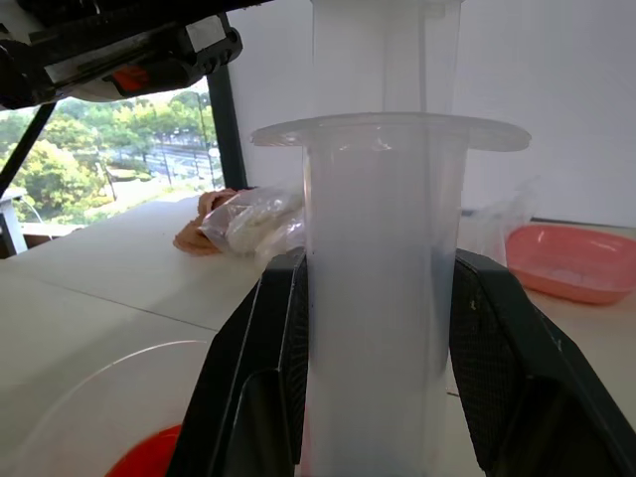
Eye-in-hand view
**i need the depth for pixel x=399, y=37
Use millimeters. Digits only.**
84

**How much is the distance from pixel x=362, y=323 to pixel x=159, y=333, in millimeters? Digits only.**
345

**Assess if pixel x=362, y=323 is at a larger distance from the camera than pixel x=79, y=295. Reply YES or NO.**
NO

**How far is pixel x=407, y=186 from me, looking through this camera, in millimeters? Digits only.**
79

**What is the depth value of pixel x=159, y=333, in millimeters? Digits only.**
382

